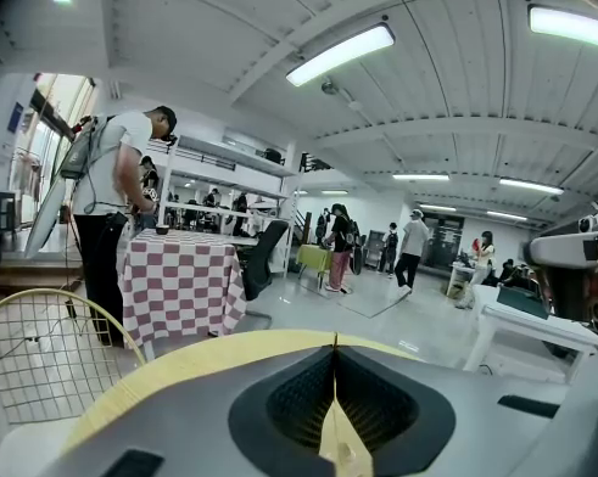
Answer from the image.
> Where in the image can you see the checked table? It may not be in the frame, in which case answer "none".
x=179, y=286
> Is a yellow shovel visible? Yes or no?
no
> Is the spot at x=424, y=297 or the spot at x=324, y=297 the nearer one?
the spot at x=324, y=297
> Depth comparison between the spot at x=301, y=128 and the spot at x=475, y=368: which is farther?
the spot at x=301, y=128
